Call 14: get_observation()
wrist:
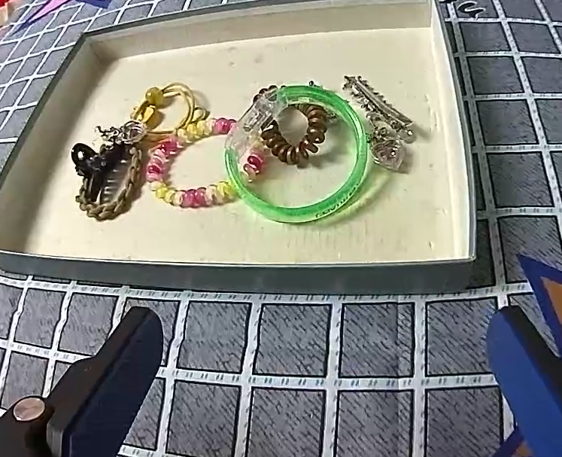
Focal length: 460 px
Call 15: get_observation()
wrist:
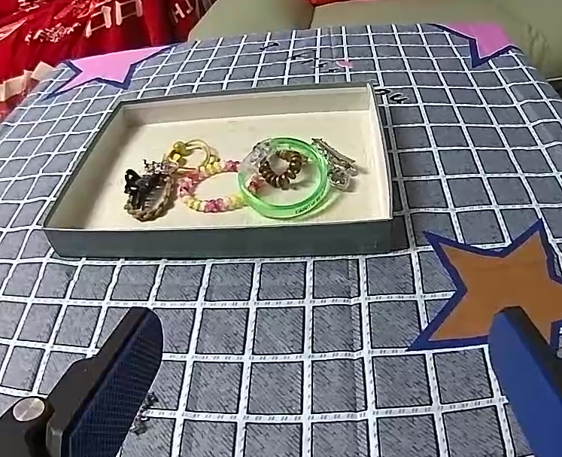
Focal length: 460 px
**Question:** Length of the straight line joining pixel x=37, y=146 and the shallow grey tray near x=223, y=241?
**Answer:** about 35.3 cm

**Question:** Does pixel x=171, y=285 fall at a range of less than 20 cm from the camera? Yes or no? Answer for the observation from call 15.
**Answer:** no

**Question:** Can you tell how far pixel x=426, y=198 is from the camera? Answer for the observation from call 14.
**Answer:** about 23.6 cm

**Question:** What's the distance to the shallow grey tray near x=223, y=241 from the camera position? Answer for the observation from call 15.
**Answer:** about 35.0 cm

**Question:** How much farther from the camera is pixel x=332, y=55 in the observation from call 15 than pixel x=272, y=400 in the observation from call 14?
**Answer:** 40.4 cm

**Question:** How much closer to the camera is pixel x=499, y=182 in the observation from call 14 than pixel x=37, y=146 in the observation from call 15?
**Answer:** 30.8 cm

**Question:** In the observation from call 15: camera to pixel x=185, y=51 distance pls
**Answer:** about 68.5 cm

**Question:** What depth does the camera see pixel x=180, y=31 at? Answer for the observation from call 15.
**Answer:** about 106.1 cm

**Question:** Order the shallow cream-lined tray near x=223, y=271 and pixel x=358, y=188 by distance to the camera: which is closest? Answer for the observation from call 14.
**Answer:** the shallow cream-lined tray near x=223, y=271

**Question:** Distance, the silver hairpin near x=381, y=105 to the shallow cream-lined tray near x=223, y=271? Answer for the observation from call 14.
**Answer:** about 13.8 cm

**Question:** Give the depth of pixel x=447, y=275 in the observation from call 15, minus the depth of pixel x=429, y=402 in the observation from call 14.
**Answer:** 14.0 cm

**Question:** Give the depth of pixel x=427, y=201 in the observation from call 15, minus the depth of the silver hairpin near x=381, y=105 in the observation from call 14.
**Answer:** 11.8 cm

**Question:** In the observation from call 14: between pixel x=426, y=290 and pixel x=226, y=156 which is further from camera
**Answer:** pixel x=226, y=156

